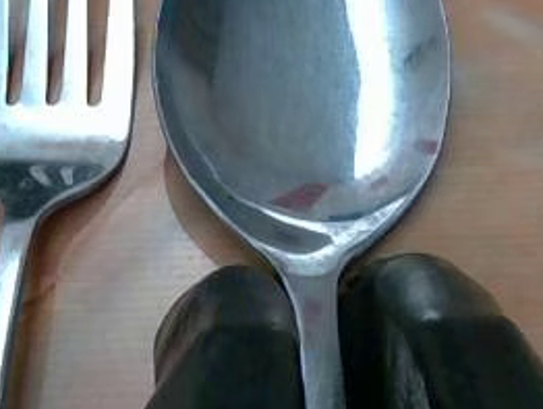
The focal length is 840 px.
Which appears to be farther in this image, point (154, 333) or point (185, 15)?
point (185, 15)

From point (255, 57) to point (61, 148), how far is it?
0.03 metres

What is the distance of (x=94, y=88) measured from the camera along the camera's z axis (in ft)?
0.40

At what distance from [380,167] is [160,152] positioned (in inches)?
1.20

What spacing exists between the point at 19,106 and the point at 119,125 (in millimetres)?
15

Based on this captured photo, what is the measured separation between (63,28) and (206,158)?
35 mm

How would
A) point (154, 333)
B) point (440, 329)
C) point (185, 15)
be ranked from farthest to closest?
point (185, 15) > point (154, 333) > point (440, 329)

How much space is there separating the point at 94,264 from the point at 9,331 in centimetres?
1.6

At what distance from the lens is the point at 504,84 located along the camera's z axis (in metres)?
0.13

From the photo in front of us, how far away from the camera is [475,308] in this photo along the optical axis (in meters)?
0.08

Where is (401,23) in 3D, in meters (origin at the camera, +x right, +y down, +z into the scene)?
(0.018, -0.025, 0.123)

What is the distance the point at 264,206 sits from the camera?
0.11 meters

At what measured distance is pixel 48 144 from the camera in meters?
0.12

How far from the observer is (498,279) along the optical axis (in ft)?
0.36

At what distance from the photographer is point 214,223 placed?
11.2cm

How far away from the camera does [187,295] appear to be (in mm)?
91

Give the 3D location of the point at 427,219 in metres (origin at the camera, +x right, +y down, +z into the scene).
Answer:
(0.021, 0.002, 0.113)

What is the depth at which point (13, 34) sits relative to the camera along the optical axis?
0.13 m

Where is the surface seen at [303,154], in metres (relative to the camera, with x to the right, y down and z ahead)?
(0.004, -0.006, 0.112)

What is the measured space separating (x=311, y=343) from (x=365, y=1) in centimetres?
5.2

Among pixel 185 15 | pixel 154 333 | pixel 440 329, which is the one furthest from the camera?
pixel 185 15

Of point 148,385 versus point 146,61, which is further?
point 146,61

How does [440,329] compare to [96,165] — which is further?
[96,165]
